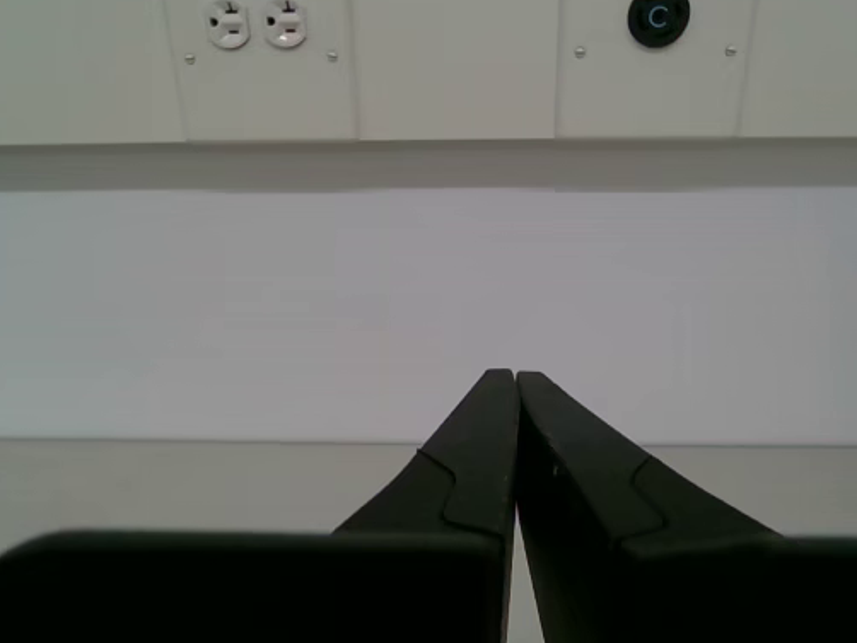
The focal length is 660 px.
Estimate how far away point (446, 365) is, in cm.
64.0
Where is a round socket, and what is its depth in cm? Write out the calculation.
Location: (658, 17)
Opposite edges: (629, 16), (688, 16)
Size in the image = 688 - 629 = 59 px
True size ≈ 4.1 cm
Depth = focal length · true size / size in the image = 660 · 4.1 / 59 = 45.9 cm
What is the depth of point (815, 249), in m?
0.584
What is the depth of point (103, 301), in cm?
62.7
